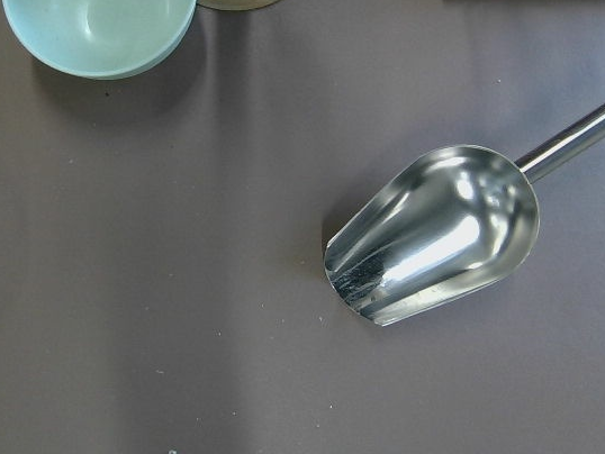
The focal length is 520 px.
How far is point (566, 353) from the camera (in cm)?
37.4
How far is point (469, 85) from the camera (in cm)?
39.3
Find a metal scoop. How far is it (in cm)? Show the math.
Pixel: (438, 235)
Edges: (455, 146), (507, 274)
Size in pixels = √((507 − 455)² + (274 − 146)²) = 138 px
Actual size ≈ 9.3 cm
Depth = focal length × actual size / size in pixels = 520 × 9.3 / 138 = 35.0 cm
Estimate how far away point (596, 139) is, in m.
0.34
